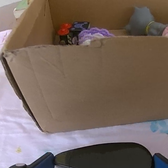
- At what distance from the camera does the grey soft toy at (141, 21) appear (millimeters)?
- 270 millimeters
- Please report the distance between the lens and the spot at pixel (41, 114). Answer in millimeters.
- 151 millimeters
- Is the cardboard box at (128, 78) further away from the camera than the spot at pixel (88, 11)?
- no
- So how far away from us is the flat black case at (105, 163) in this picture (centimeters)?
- 12.8 centimeters
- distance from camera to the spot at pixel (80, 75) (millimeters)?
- 119 millimeters
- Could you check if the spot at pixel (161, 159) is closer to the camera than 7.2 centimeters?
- no
